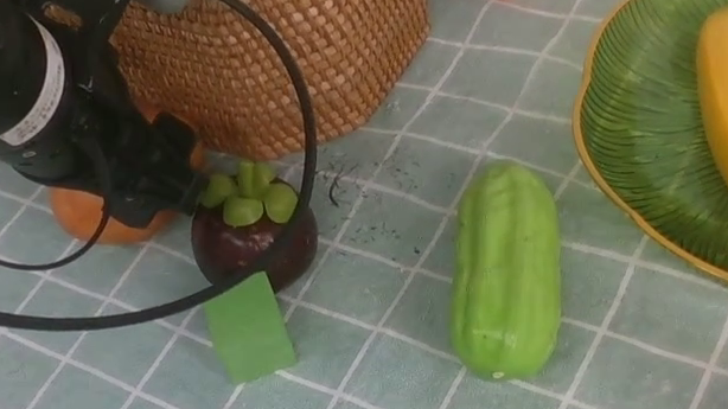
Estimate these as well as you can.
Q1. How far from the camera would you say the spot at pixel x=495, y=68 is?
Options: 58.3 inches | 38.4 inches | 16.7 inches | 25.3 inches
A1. 25.3 inches

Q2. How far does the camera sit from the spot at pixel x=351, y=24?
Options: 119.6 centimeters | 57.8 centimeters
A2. 57.8 centimeters

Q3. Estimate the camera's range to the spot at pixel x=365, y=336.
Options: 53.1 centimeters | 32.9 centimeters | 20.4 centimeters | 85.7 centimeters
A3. 53.1 centimeters

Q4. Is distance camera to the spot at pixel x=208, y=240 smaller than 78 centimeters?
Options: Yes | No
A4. Yes

